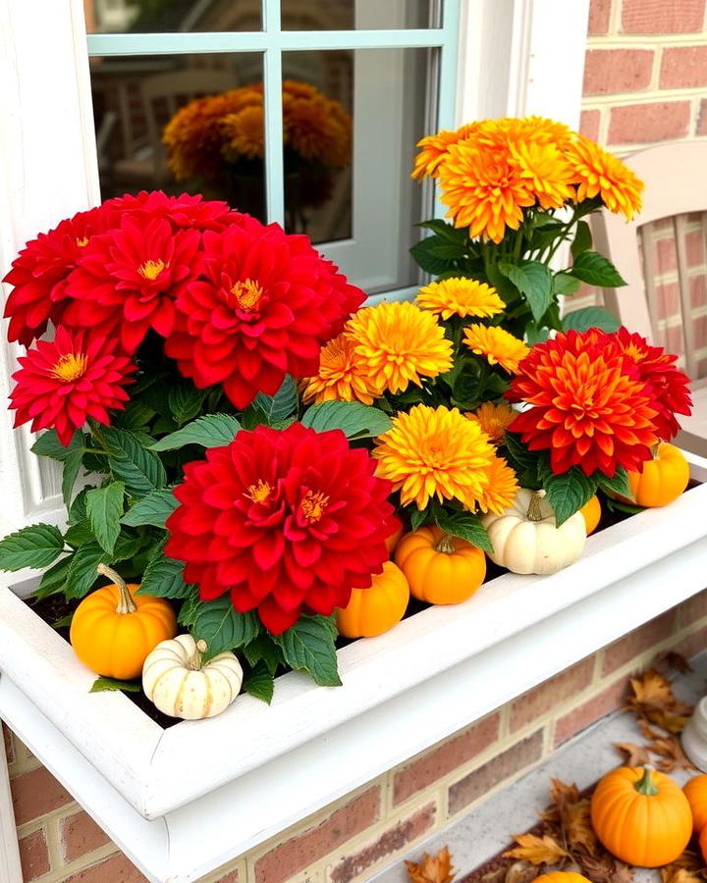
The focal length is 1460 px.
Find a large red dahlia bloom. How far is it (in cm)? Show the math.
Location: (281, 523)
Endpoints: (171, 535), (391, 511)
Apparent span = sqrt((391 - 171)^2 + (535 - 511)^2) = 221 px
True span ≈ 18.1 cm
Distance = focal length * true span / apparent span = 1460 * 18.1 / 221 = 119.6 cm
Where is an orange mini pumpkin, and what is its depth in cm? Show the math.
Location: (120, 628)
Endpoints: (81, 659), (162, 597)
Apparent span = sqrt((162 - 81)^2 + (659 - 597)^2) = 102 px
True span ≈ 8.9 cm
Distance = focal length * true span / apparent span = 1460 * 8.9 / 102 = 127.4 cm
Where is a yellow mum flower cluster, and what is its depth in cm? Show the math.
Location: (520, 172)
Endpoints: (414, 168), (642, 183)
Apparent span = sqrt((642 - 414)^2 + (183 - 168)^2) = 228 px
True span ≈ 23.1 cm
Distance = focal length * true span / apparent span = 1460 * 23.1 / 228 = 147.9 cm
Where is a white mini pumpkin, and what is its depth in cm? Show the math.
Location: (534, 536)
Endpoints: (484, 526), (583, 545)
Apparent span = sqrt((583 - 484)^2 + (545 - 526)^2) = 101 px
True span ≈ 9.8 cm
Distance = focal length * true span / apparent span = 1460 * 9.8 / 101 = 141.7 cm
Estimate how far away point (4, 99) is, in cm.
135.2
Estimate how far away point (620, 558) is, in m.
1.47
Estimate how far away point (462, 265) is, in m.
1.60
